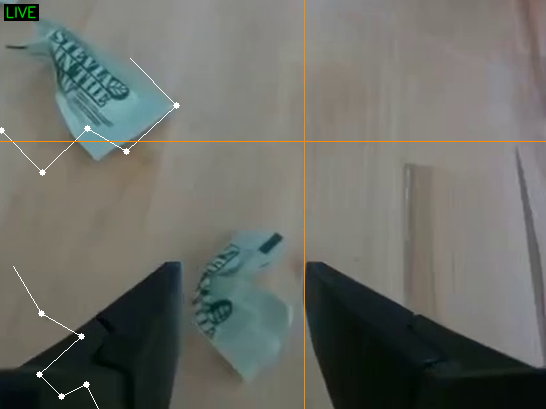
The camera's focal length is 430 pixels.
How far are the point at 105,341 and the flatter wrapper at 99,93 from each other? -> about 0.111 m
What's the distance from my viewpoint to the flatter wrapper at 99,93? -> about 0.148 m
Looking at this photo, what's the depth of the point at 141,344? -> about 0.063 m
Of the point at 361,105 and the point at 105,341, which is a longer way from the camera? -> the point at 361,105
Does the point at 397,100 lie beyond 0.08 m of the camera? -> yes
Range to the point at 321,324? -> about 0.102 m
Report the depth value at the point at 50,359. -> about 0.056 m
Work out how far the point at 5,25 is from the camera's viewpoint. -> about 0.162 m
